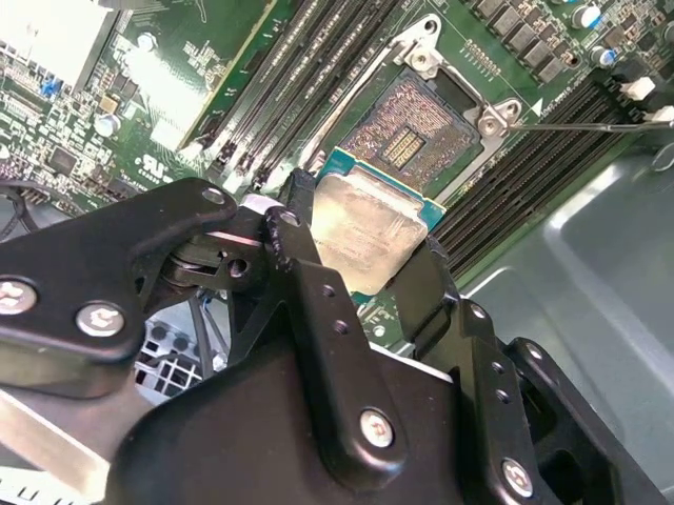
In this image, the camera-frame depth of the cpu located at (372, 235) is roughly 14.4 centimeters.
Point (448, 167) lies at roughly 21.3 centimeters from the camera.
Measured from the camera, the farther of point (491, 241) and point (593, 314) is point (491, 241).
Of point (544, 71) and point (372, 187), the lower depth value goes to point (372, 187).
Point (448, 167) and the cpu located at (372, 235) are 9.0 centimeters apart.
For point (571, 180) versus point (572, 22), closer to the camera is point (572, 22).
